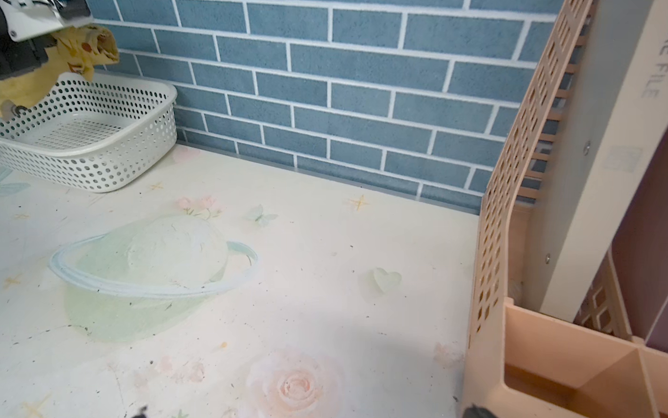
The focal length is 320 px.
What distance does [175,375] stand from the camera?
292mm

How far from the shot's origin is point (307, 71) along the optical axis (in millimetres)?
488

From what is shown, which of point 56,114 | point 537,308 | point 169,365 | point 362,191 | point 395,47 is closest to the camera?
point 537,308

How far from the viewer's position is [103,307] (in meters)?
0.346

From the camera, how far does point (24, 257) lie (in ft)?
1.301

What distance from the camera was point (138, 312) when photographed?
0.343 meters

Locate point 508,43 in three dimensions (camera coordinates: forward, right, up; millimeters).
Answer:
(393, 189, 168)

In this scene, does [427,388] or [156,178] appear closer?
[427,388]

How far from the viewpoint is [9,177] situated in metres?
0.526

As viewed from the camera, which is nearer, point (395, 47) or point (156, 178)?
point (395, 47)

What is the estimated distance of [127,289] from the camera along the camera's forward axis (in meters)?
0.366

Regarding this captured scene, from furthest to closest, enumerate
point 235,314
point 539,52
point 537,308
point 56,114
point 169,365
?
point 56,114
point 539,52
point 235,314
point 169,365
point 537,308

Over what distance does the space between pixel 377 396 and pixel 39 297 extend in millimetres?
418

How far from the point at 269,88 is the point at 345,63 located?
13.4cm

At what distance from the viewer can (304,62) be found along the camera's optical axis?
1.583 ft

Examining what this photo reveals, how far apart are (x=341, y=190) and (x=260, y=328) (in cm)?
25.2

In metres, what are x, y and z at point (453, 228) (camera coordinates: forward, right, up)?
(0.463, 0.163, -0.028)

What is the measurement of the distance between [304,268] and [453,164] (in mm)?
259

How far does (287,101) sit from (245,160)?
0.125 metres

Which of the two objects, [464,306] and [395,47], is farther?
[395,47]

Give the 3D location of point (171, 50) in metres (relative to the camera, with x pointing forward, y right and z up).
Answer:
(0.550, -0.285, 0.255)

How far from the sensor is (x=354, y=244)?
43.6cm

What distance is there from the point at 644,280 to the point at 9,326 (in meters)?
0.606
